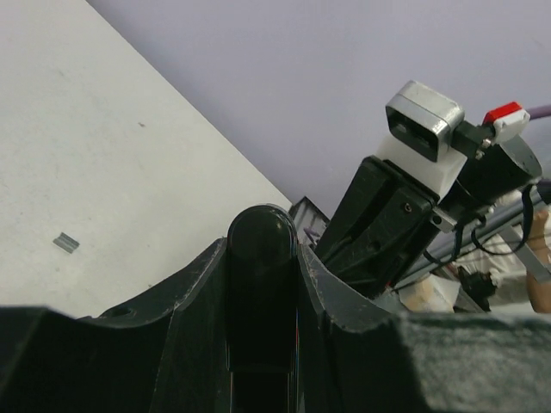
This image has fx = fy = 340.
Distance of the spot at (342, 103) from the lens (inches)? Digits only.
28.0
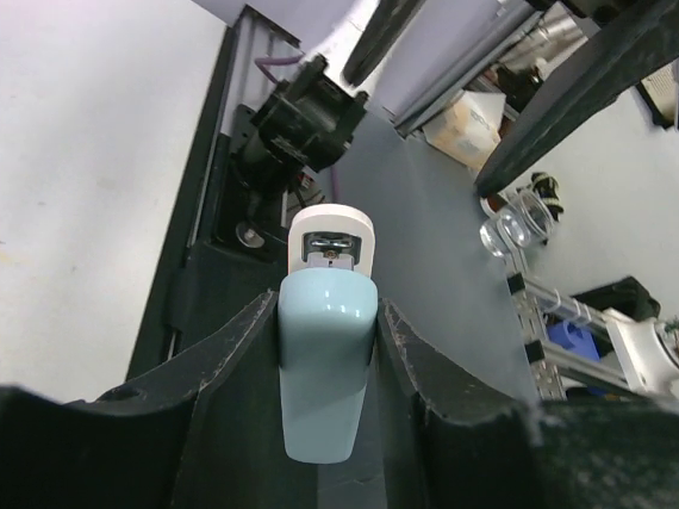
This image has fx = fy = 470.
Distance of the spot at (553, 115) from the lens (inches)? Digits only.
4.8
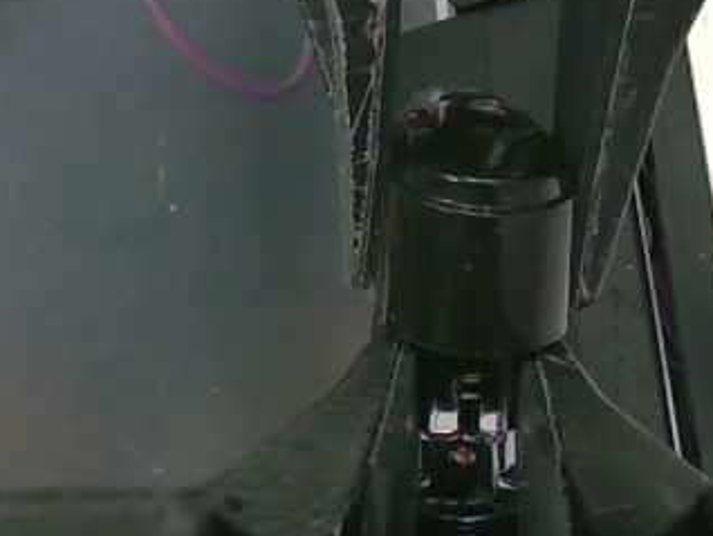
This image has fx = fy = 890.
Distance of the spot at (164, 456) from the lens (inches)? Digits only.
20.0
